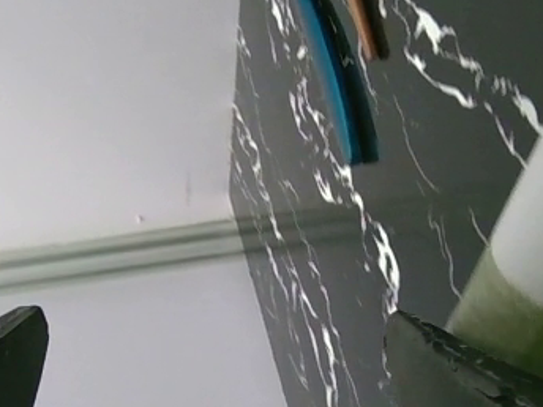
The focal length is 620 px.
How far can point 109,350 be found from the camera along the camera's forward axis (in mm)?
538

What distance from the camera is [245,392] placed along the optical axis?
0.524 metres

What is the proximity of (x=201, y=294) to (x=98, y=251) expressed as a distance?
0.108m

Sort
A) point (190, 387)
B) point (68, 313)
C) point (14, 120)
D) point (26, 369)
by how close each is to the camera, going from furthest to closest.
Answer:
1. point (68, 313)
2. point (190, 387)
3. point (14, 120)
4. point (26, 369)

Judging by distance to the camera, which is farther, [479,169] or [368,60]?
[368,60]

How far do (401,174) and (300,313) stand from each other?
0.179 m

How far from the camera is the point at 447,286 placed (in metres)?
0.204

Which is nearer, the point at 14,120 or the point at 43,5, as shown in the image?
the point at 43,5

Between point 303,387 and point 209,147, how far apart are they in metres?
0.236

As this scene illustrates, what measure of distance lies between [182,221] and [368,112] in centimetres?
38.4

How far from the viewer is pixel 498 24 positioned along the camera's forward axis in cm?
16.4

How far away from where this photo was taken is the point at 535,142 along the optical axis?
15.5 cm

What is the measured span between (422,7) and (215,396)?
1.324 ft

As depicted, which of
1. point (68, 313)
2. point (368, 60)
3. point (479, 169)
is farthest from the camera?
point (68, 313)

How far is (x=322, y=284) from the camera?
334mm

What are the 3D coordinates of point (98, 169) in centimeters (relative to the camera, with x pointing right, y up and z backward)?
(-15.0, 2.9, -52.7)

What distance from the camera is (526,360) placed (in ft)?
0.392

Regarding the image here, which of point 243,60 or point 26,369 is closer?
point 26,369

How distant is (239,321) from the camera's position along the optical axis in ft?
1.874

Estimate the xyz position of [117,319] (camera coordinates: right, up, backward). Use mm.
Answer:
(-144, -109, -561)

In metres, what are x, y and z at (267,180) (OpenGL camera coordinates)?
(-0.004, 0.015, -0.435)

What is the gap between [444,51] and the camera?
190 mm
